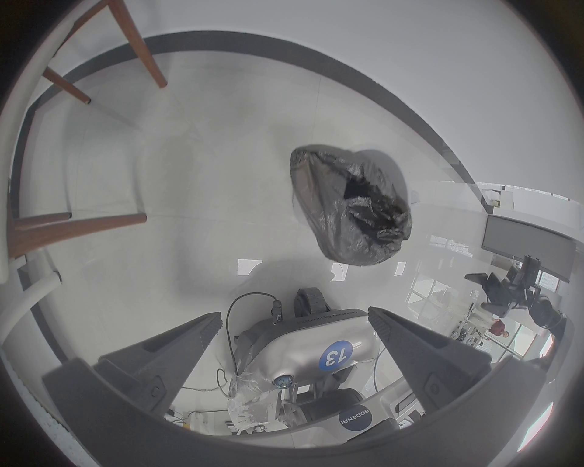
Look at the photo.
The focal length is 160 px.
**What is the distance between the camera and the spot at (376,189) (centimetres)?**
The range from the camera to the spot at (376,189) is 22.6cm.

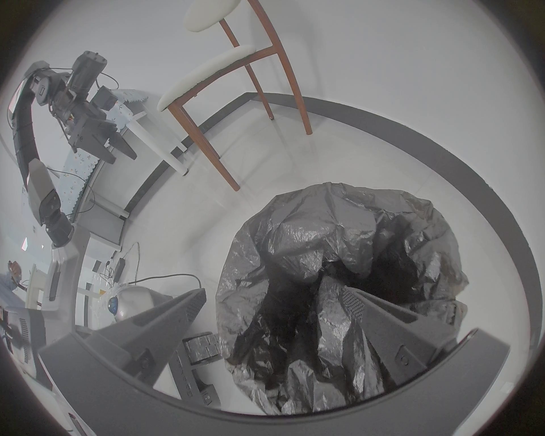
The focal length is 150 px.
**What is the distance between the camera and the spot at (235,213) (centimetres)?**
The range from the camera to the spot at (235,213) is 53.3cm.

